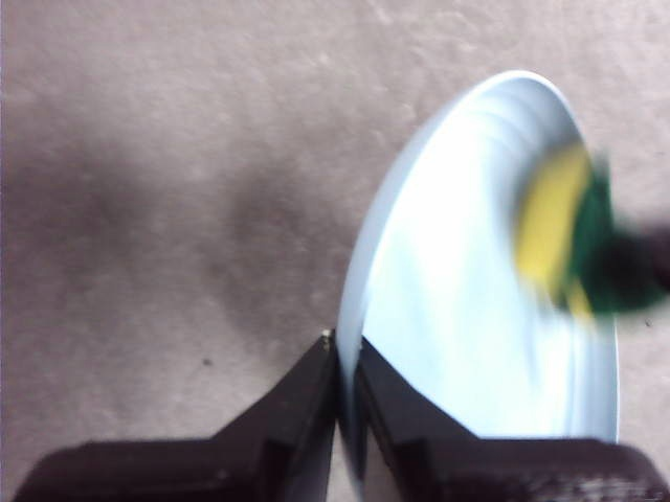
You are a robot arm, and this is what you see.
| depth difference (the spot at pixel column 381, row 335 farther than the spot at pixel column 283, row 482) | 8 centimeters |
| depth to the plate at column 493, row 315 | 19 centimeters |
| camera-to-spot at pixel column 302, row 205 distance | 28 centimeters |
